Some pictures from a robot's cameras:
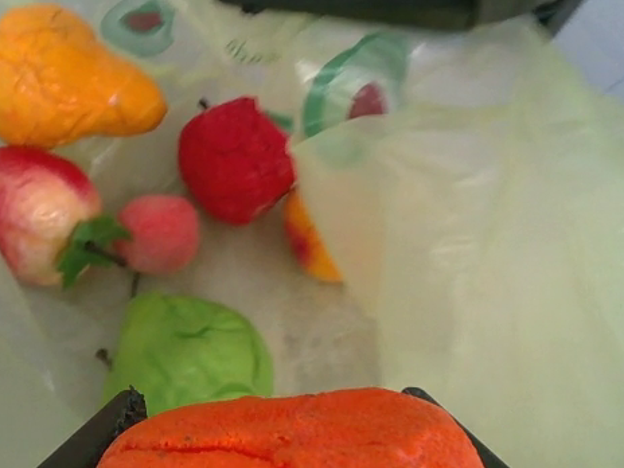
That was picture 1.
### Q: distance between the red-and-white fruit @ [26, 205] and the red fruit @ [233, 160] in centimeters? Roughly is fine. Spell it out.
Ten centimetres

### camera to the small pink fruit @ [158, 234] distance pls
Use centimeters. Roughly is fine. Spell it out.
Twenty-four centimetres

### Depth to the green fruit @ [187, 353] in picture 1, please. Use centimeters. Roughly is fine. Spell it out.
Nineteen centimetres

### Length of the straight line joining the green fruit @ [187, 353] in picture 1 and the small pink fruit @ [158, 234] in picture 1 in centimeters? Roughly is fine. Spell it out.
Seven centimetres

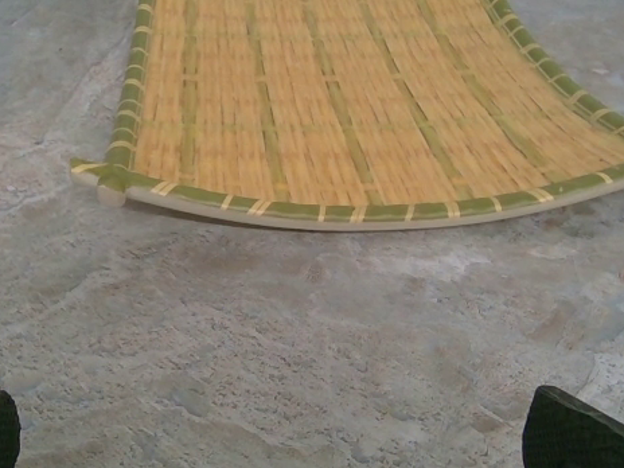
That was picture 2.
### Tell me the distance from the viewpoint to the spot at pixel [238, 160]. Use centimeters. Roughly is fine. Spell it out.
Twenty-one centimetres

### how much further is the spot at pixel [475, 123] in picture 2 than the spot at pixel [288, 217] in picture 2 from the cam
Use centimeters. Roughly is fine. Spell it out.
Six centimetres

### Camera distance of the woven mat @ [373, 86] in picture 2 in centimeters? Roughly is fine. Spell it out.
Twenty-six centimetres

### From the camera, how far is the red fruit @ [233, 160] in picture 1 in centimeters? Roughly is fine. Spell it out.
Twenty-six centimetres

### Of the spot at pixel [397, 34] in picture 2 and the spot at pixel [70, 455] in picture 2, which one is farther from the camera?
The spot at pixel [397, 34] in picture 2

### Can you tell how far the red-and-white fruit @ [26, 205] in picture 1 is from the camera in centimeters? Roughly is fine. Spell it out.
Twenty centimetres

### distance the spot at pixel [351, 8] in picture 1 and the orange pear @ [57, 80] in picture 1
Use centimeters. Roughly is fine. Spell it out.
Fourteen centimetres

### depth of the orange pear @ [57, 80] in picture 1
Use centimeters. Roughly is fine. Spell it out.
Twenty-one centimetres

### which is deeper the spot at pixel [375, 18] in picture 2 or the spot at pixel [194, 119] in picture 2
The spot at pixel [375, 18] in picture 2

